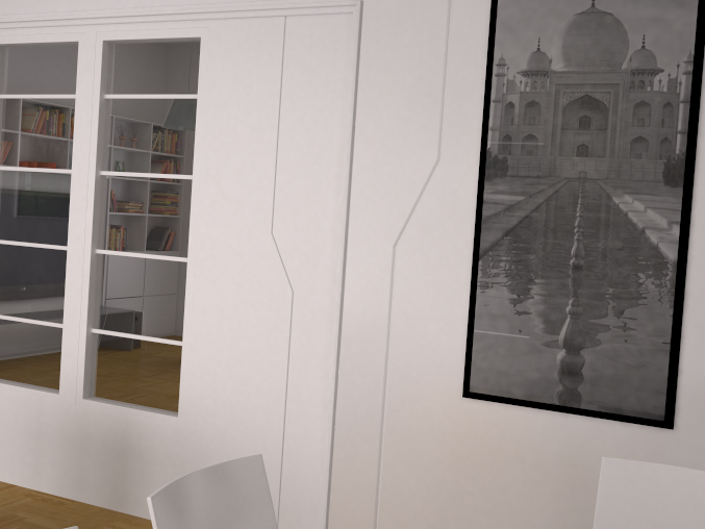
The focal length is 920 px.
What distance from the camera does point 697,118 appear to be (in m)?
3.30

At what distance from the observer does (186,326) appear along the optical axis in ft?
14.6

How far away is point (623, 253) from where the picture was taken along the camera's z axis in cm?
341

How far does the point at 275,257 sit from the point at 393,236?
68cm

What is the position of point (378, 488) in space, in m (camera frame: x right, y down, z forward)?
(0.11, 0.93, 3.86)

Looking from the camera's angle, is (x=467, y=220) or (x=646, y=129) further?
(x=467, y=220)

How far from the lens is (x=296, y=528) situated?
4.21m

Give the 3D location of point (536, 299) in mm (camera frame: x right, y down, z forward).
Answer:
(700, 132, 3544)

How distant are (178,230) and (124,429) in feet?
3.42

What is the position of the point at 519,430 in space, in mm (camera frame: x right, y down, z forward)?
(642, 641, 3601)

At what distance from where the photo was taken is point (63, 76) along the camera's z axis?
4803mm

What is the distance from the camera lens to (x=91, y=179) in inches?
184

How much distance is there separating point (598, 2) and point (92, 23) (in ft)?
8.37

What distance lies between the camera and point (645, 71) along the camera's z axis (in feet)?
11.0

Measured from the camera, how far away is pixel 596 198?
11.3ft

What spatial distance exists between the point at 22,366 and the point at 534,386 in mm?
2856

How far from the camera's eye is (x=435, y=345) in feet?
12.3

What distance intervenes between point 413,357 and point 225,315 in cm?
103

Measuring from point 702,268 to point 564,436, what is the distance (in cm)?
80

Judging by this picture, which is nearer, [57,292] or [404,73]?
[404,73]

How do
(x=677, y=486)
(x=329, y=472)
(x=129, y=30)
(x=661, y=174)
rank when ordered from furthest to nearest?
(x=129, y=30)
(x=329, y=472)
(x=661, y=174)
(x=677, y=486)

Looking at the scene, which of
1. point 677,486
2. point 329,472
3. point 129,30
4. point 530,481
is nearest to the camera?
point 677,486

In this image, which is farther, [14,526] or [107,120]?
[107,120]
